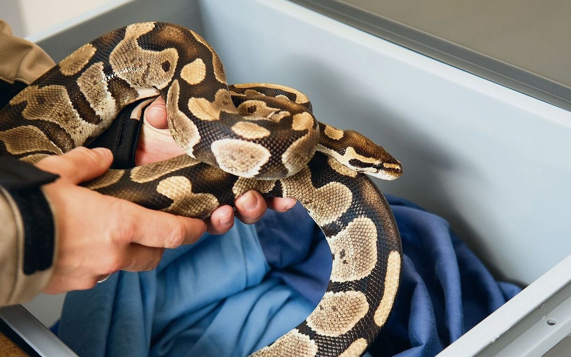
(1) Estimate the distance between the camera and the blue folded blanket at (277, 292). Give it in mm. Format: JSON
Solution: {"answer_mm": 744}
